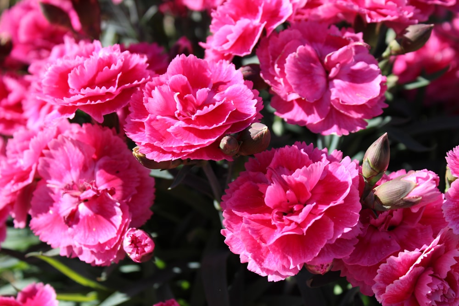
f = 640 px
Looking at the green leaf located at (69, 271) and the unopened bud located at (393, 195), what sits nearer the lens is the unopened bud.
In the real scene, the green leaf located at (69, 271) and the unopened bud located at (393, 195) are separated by 0.14 m, point to point.
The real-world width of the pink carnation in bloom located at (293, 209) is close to 0.04 m.
